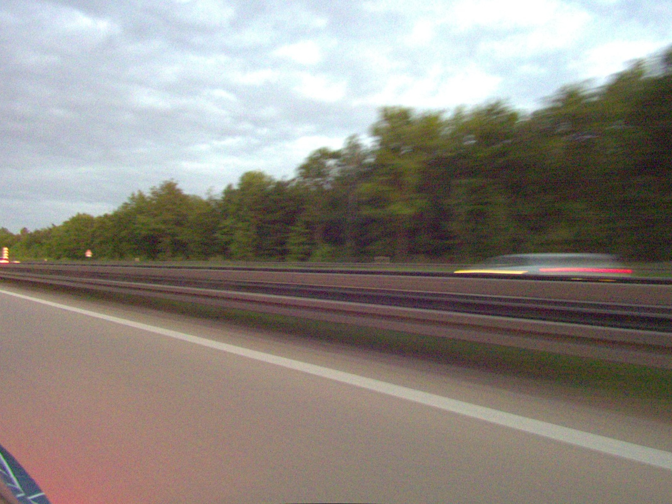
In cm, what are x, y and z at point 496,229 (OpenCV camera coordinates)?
(1496, -205, 3905)

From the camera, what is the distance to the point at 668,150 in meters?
33.2

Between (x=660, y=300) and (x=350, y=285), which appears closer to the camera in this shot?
(x=660, y=300)

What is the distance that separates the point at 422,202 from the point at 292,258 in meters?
22.4

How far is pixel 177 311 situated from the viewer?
440 inches

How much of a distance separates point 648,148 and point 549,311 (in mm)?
37770

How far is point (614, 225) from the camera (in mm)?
33728

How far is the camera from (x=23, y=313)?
11348 millimetres

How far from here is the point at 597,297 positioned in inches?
166

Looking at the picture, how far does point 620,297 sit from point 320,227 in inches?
2290

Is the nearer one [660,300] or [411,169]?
[660,300]

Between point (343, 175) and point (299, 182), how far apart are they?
7984 mm

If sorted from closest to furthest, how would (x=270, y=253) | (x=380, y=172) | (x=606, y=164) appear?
(x=606, y=164) < (x=380, y=172) < (x=270, y=253)

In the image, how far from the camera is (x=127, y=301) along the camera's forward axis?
13.0 m

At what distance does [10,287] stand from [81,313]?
597 inches

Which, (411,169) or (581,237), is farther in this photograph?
(411,169)

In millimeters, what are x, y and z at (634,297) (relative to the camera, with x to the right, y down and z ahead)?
(2866, 428, 4030)

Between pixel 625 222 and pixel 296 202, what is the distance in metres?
45.3

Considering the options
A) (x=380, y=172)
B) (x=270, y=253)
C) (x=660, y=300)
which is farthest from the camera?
(x=270, y=253)

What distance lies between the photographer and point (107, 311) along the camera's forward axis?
458 inches

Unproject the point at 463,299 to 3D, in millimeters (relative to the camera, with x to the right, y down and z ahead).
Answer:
(2205, 788, 7241)

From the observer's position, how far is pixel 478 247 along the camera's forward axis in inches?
1628

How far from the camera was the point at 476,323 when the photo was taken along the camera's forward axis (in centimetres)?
924
